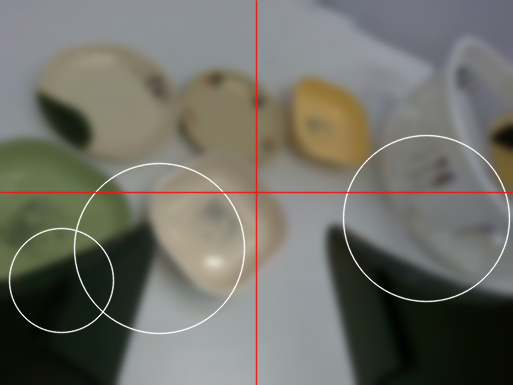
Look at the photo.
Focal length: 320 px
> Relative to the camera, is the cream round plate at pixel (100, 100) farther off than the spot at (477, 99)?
no
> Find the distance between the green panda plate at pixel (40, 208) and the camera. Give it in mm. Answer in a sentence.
In camera coordinates, the green panda plate at pixel (40, 208) has a depth of 304 mm.
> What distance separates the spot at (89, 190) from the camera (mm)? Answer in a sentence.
Relative to the camera, the spot at (89, 190) sits at a depth of 324 mm.
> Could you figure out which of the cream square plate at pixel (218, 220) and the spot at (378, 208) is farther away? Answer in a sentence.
Between the cream square plate at pixel (218, 220) and the spot at (378, 208), the one lying at greater depth is the spot at (378, 208).
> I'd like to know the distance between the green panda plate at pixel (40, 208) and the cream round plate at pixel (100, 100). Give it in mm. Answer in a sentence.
Taking depth into account, the green panda plate at pixel (40, 208) and the cream round plate at pixel (100, 100) are 141 mm apart.
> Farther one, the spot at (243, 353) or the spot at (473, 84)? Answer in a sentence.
Between the spot at (243, 353) and the spot at (473, 84), the greater distance from the camera belongs to the spot at (473, 84).
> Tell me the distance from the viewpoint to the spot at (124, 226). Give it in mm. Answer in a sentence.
The spot at (124, 226) sits 315 mm from the camera.
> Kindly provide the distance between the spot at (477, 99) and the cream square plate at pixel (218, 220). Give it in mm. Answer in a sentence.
Taking depth into account, the spot at (477, 99) and the cream square plate at pixel (218, 220) are 543 mm apart.
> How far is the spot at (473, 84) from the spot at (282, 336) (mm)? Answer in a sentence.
Going straight from the spot at (473, 84) to the spot at (282, 336) covers 553 mm.
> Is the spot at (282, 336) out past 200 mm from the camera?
yes
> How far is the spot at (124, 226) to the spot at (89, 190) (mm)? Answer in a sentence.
From the spot at (124, 226) to the spot at (89, 190) it is 55 mm.
